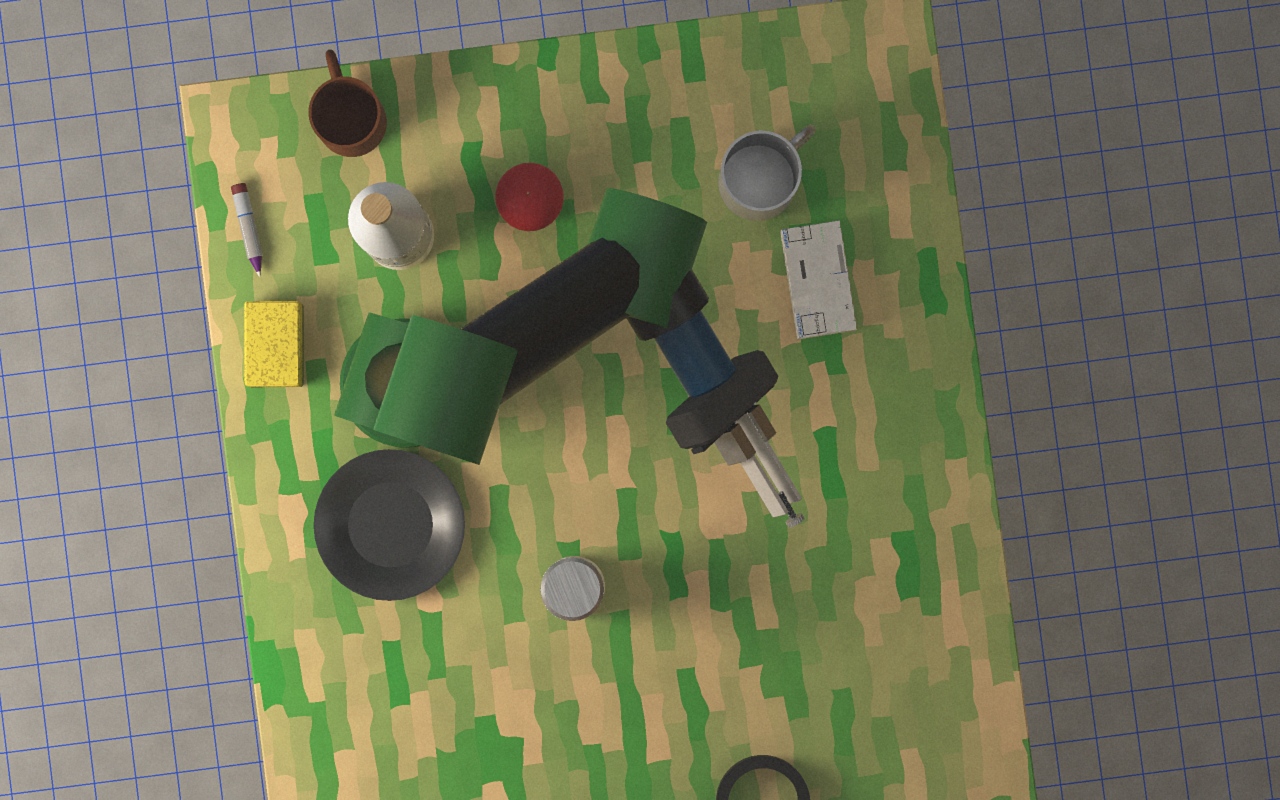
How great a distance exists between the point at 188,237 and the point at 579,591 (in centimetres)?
104.2

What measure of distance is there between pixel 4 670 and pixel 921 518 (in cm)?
132.3

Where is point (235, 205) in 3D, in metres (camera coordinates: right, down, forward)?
(-0.437, -0.210, 3.341)

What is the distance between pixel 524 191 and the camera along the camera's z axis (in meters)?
3.29

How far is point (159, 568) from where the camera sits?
4004 mm

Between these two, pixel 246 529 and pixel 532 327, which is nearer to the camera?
pixel 532 327

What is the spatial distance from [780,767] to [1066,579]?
2.688ft

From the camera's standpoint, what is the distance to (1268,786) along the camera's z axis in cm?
399.5

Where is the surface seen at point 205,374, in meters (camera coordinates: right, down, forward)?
(-0.564, -0.033, 4.013)

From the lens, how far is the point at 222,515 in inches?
157.74

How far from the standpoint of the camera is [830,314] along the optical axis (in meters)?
3.33

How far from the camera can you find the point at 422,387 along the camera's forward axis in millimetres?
2865

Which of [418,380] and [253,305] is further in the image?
[253,305]

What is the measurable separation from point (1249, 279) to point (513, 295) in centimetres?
138.9

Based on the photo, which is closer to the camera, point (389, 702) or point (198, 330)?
point (389, 702)

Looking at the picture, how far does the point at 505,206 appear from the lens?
3.30m

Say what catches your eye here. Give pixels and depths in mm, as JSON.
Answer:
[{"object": "can", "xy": [573, 588], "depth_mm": 3218}, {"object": "mug", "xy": [762, 173], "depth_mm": 3351}]

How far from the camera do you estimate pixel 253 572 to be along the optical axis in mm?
3340
